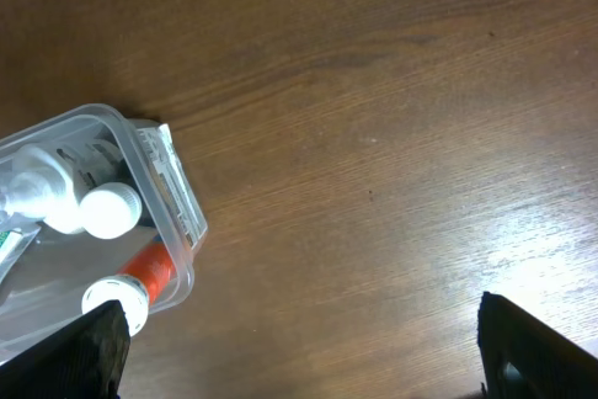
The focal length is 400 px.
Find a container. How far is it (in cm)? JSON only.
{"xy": [64, 261], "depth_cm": 35.7}
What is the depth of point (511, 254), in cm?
33.2
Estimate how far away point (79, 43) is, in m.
0.322
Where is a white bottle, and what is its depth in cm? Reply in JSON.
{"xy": [12, 200], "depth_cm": 21.7}
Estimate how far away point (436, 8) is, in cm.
30.1
